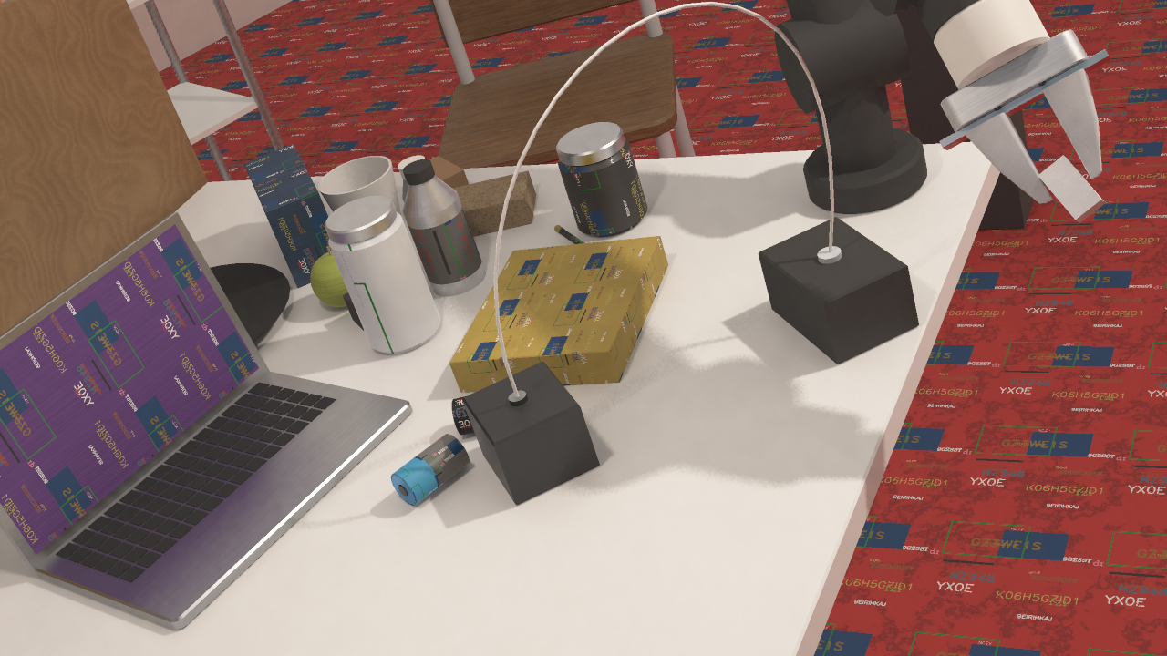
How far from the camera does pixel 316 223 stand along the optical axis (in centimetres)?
170.2

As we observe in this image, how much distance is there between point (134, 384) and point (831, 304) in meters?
0.649

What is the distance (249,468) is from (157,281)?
0.675 ft

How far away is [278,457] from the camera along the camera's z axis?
1422 mm

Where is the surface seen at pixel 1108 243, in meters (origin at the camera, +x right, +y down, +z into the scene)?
(0.947, -0.152, 2.816)

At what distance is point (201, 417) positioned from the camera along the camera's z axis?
150.7cm

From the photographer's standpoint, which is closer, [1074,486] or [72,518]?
[72,518]

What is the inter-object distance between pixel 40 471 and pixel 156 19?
1.458m

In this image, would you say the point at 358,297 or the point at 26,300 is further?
the point at 26,300

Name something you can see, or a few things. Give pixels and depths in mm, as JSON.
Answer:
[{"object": "block", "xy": [1071, 189], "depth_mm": 1074}]

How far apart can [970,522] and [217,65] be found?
3478 mm

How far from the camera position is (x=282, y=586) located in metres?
1.279

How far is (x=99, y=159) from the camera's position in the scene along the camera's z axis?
1.909 metres

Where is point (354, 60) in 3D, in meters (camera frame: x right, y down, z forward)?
(-0.698, -0.815, 4.750)

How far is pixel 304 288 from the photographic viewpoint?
1723 mm

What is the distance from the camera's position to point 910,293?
1.321 metres

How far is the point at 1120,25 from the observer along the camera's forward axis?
353.2cm

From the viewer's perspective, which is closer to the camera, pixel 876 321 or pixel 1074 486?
pixel 876 321
